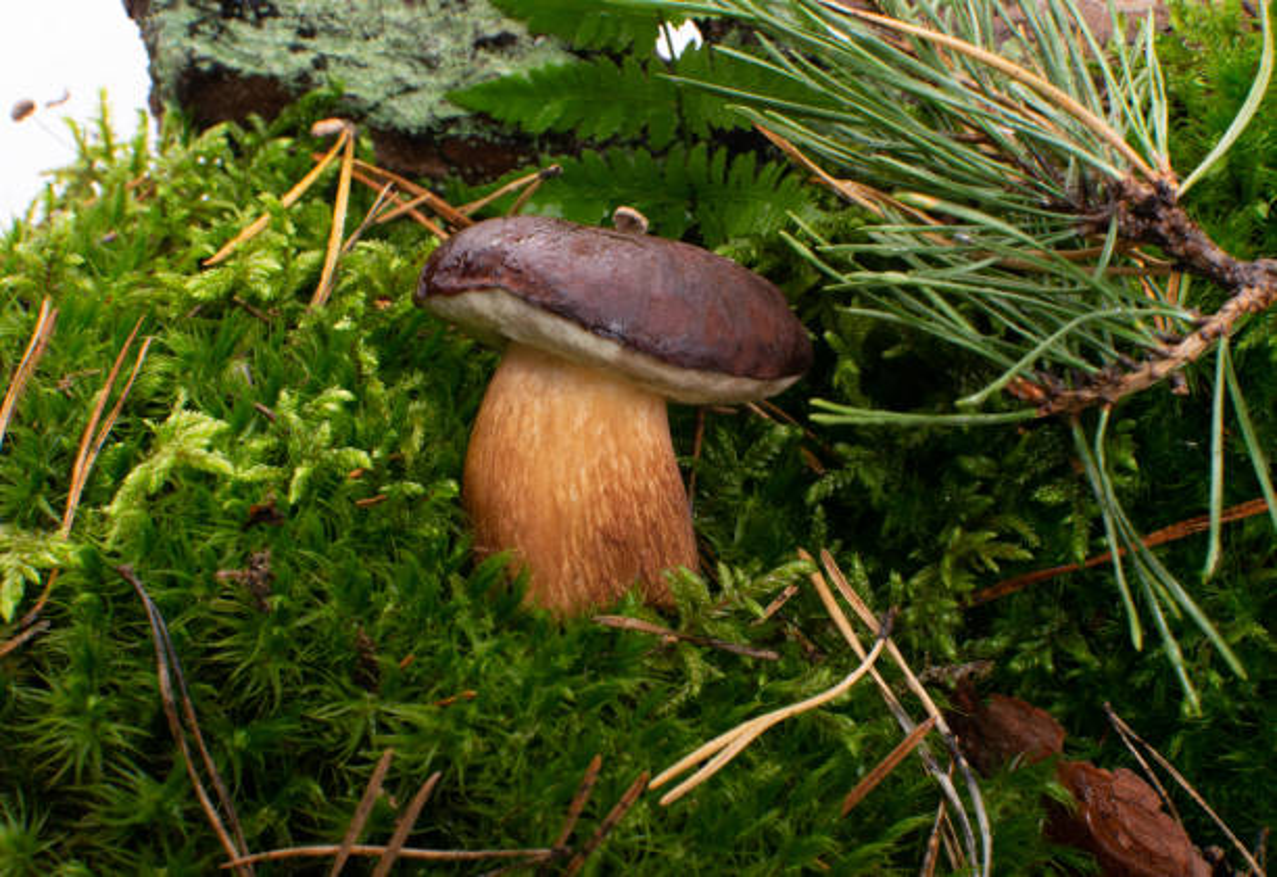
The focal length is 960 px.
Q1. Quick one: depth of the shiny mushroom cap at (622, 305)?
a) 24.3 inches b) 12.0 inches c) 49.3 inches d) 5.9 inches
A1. d) 5.9 inches

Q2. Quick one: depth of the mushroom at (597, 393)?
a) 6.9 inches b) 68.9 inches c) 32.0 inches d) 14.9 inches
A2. a) 6.9 inches

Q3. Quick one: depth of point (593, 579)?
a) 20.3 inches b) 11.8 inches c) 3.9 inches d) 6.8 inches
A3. d) 6.8 inches

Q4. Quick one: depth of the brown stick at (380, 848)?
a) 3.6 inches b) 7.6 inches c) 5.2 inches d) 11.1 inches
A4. c) 5.2 inches

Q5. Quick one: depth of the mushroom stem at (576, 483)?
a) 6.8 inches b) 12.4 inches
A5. a) 6.8 inches

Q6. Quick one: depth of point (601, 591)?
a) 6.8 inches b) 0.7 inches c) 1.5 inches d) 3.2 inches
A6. a) 6.8 inches

